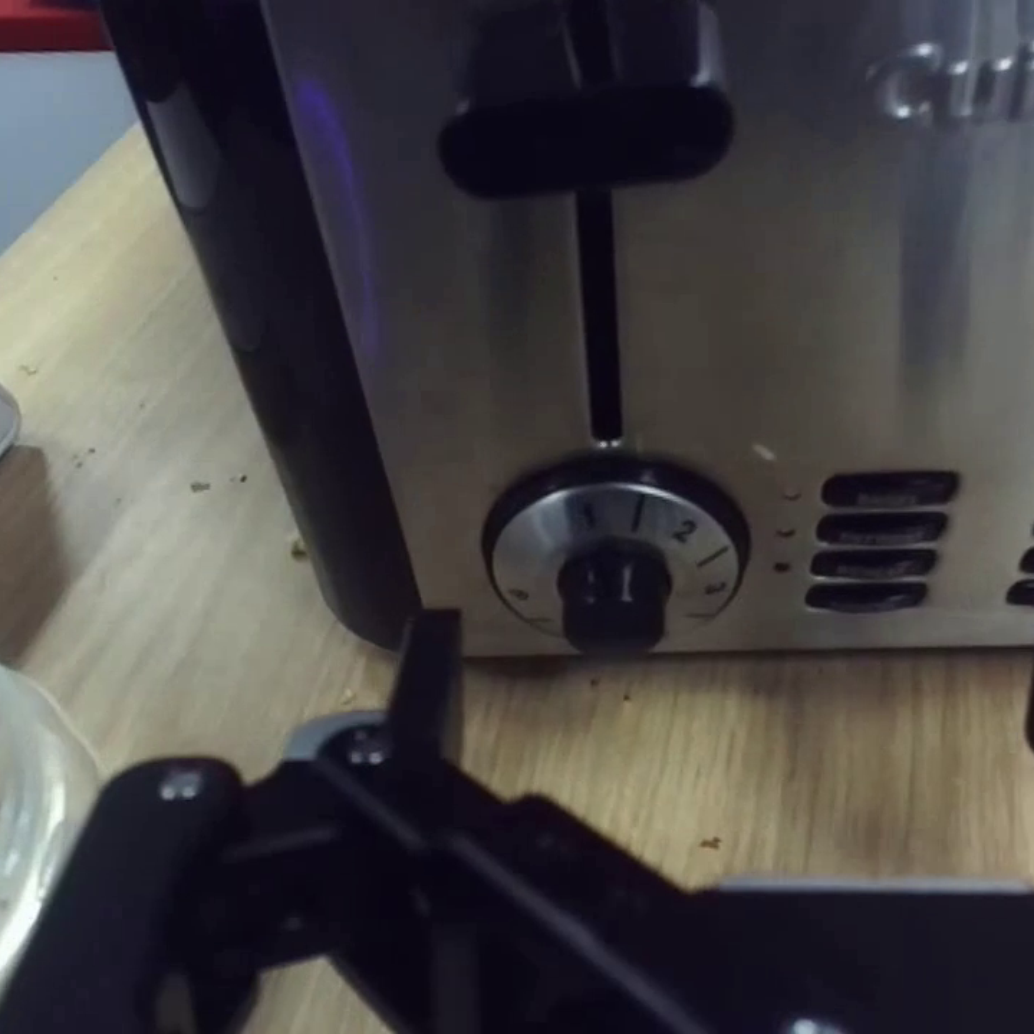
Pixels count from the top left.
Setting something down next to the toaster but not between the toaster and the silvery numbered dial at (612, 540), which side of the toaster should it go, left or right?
Right

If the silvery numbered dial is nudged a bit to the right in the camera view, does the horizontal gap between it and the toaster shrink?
Yes

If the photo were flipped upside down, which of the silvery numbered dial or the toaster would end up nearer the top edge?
The silvery numbered dial

